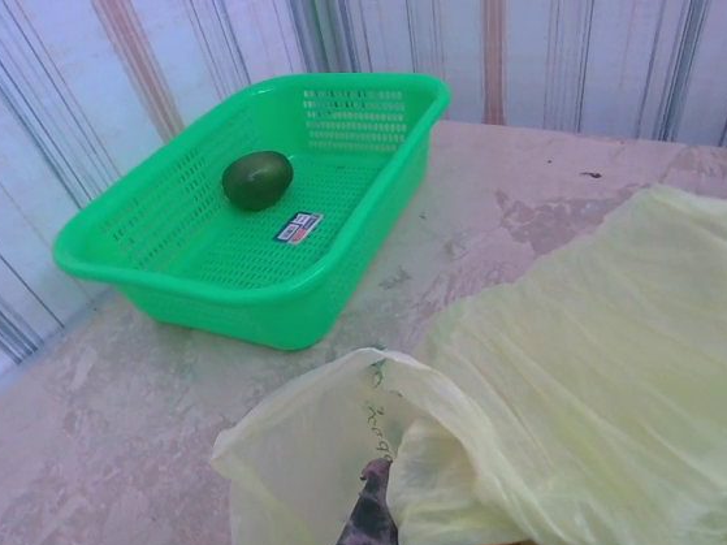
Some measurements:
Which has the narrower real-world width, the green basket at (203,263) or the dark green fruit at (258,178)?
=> dark green fruit
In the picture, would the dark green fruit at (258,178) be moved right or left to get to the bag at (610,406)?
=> right
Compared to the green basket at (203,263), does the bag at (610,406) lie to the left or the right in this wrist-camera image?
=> right
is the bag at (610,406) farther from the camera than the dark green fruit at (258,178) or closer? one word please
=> closer
